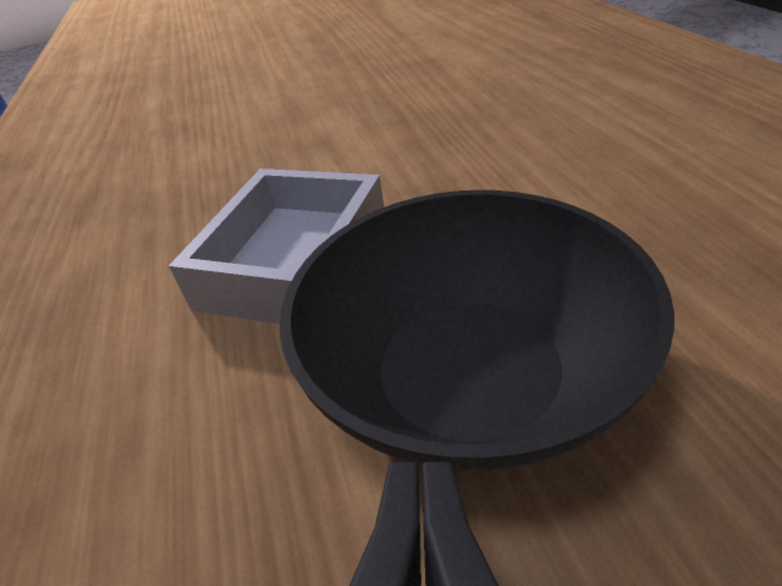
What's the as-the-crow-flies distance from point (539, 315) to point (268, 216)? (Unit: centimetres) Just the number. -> 20.8
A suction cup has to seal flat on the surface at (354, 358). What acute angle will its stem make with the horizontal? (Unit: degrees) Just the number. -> 46
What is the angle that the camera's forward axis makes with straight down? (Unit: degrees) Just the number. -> 49
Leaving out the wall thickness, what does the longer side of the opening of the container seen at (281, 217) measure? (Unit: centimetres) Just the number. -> 9.5
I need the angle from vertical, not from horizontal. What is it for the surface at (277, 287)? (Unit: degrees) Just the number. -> 0
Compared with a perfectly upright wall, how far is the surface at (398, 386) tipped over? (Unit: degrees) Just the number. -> 90
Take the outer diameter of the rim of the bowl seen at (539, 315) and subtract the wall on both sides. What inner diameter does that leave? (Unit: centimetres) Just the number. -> 15.3
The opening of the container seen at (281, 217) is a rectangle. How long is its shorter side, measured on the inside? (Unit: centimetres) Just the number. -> 7.4
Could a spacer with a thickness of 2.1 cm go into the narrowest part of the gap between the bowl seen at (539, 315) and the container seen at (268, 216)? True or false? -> False
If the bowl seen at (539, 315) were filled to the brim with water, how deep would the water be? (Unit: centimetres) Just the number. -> 4.8
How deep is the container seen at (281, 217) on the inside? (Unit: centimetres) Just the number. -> 2.7
